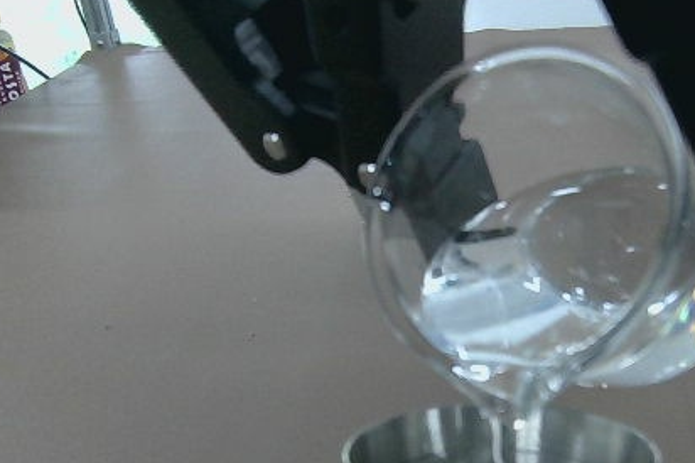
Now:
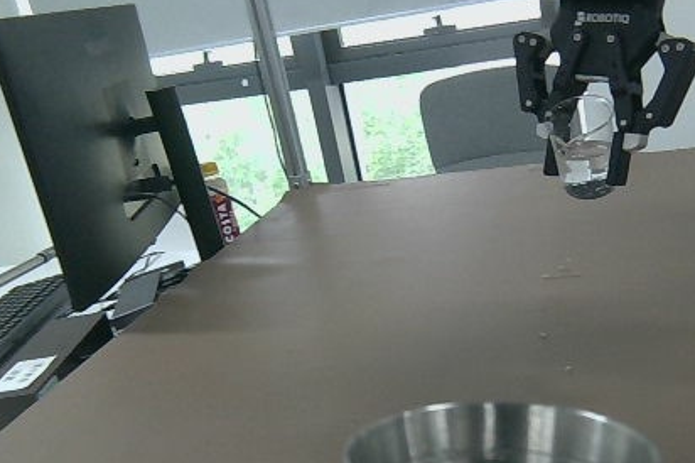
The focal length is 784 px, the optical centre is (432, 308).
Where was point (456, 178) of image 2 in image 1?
hidden
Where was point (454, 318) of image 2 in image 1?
[265, 201]
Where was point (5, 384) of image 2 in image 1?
out of view
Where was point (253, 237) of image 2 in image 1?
[39, 101]
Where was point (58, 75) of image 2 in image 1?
out of view
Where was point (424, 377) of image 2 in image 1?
[215, 272]
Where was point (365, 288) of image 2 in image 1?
[162, 163]
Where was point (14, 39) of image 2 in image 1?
out of view
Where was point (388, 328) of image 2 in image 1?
[181, 211]
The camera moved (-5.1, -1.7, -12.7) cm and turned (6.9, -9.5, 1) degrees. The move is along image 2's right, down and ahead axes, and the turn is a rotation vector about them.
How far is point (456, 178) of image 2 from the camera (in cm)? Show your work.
Same point in image 1: hidden, so can't triangulate
Depth by eye ~ 130.0 cm
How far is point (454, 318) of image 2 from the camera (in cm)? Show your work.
Same point in image 1: (265, 201)
Lens distortion: small
Corrected for the turn = (265, 201) rotated by (-6.9, 9.5, -1) degrees = (397, 299)
Disparity in x = 397 - 454 = -57 px
Pixels from centre = 397 - 432 = -35 px
Depth = (focal length * move right - pixels from centre * move ahead) / disparity = (784 * (-5.1) - (-35) * (-12.7)) / (-57) = (-3998.4 - 444.5) / (-57) = -4442.9 / (-57) = 77.9 cm
